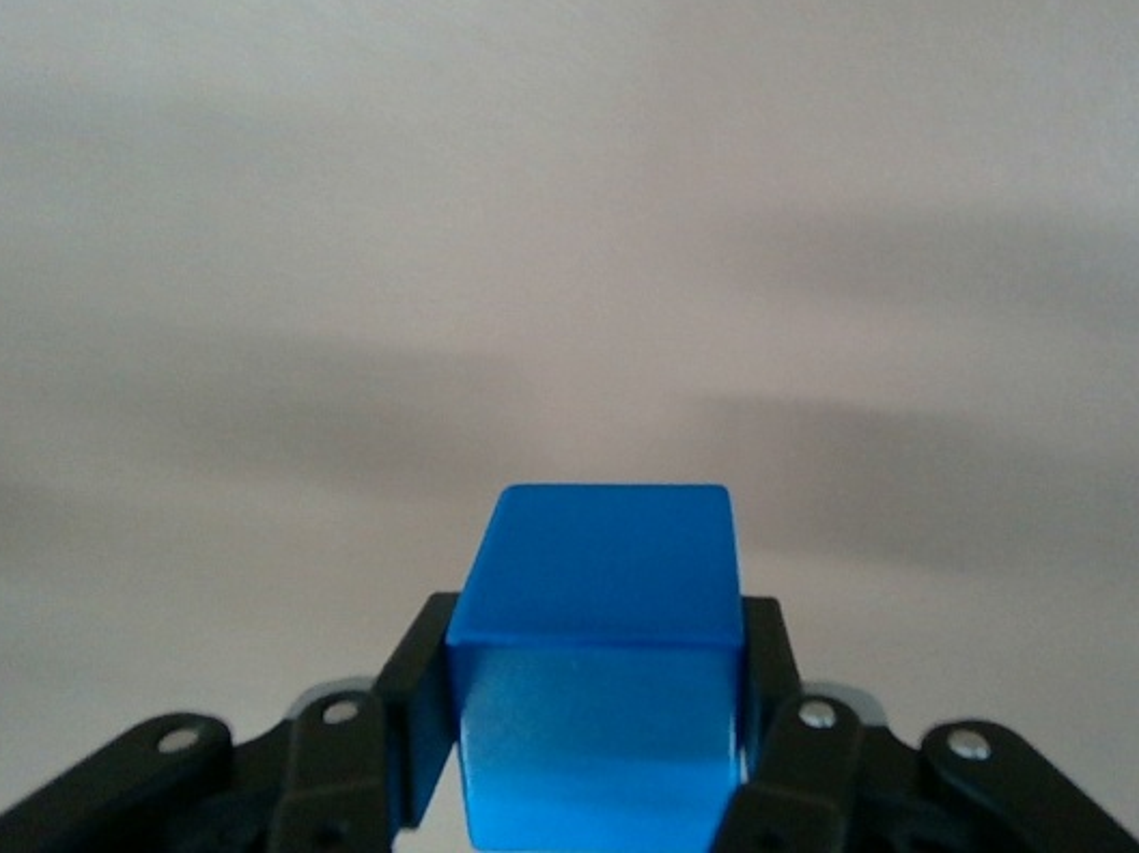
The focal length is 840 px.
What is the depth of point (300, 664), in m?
0.36
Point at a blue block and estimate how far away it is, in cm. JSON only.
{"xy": [599, 625], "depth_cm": 13.5}
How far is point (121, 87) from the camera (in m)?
0.30
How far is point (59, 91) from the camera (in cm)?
29.9
